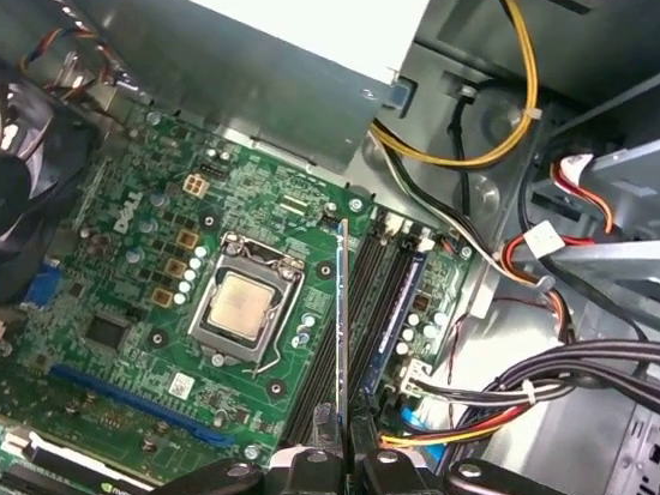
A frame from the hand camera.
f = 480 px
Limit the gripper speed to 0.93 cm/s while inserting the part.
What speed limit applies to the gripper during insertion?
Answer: The gripper is limited to 0.93 cm/s.
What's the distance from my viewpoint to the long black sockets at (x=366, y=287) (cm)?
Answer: 28.2 centimetres.
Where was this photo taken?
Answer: It shows the inside of an open metal computer case.
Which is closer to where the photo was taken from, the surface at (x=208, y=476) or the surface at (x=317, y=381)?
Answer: The surface at (x=208, y=476).
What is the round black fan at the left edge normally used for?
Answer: It blows air to keep computer parts cool.
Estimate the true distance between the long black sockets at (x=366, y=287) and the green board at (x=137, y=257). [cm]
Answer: 13.4 centimetres.
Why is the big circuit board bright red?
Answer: The big circuit board isn't red, it's green.
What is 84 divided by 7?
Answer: It's 12
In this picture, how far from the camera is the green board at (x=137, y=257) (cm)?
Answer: 26.9 centimetres.
